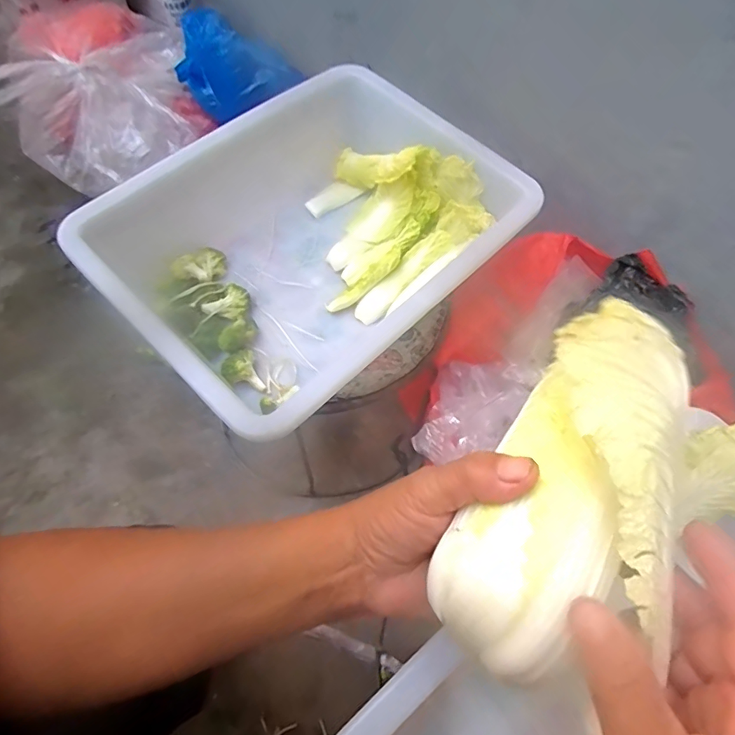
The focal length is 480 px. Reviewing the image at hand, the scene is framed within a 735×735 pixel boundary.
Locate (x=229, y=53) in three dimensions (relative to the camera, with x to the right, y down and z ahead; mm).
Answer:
(-273, -620, 955)

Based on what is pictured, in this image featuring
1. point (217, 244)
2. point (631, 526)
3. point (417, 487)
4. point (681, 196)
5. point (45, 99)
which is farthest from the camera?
point (45, 99)

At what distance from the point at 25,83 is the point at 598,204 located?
1098 millimetres

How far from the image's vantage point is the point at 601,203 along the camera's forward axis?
0.599 metres

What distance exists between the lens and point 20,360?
871mm

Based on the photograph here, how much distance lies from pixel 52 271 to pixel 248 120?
2.139 ft

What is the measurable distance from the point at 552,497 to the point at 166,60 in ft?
4.080

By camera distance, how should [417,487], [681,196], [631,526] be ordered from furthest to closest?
[681,196]
[417,487]
[631,526]

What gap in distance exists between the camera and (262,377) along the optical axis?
506 millimetres

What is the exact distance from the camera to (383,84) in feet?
1.955

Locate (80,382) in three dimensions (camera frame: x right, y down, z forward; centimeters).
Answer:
(-50.2, 2.6, 84.7)

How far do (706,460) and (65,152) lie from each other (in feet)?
3.915

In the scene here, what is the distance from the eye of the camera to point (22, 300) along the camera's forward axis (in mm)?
944

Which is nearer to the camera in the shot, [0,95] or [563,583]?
[563,583]

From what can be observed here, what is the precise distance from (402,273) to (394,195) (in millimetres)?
109

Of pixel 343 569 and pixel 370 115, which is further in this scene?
pixel 370 115

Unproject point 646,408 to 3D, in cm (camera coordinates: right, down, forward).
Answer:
(10.6, 1.6, 18.3)

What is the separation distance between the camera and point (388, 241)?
0.581 m

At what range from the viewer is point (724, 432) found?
14.18 inches

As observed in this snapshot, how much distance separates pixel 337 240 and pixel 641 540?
0.508 metres

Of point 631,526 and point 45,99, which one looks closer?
point 631,526

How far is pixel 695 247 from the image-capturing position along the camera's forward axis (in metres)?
0.515

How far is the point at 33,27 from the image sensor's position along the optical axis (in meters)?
1.069
